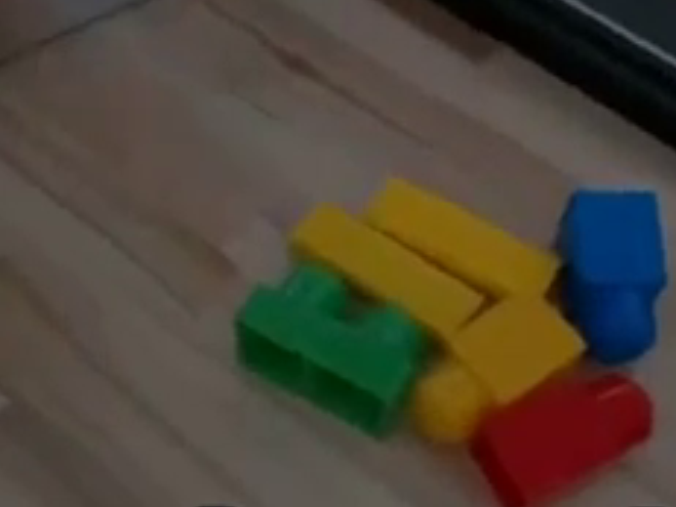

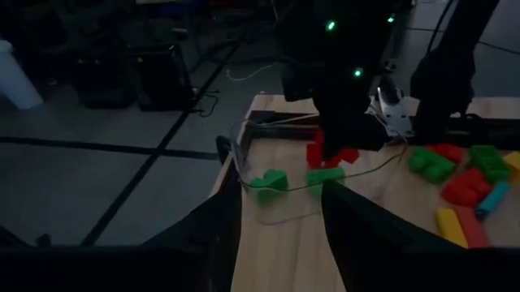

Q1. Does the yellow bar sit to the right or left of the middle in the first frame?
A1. right

